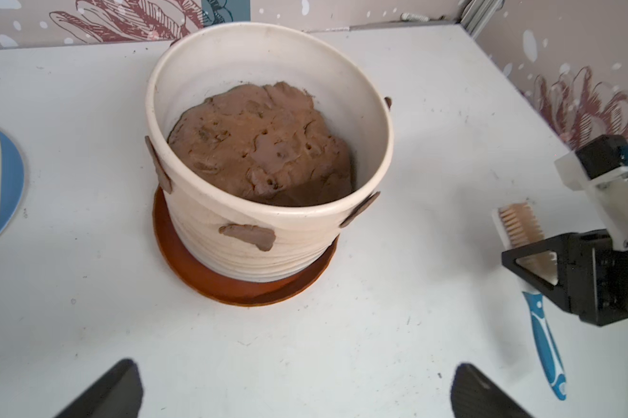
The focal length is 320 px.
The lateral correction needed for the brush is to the right.
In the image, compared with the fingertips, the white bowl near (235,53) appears higher.
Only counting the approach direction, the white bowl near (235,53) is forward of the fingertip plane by 11 inches.
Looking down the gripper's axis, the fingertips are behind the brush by 10 inches.
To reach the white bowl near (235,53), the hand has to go left.
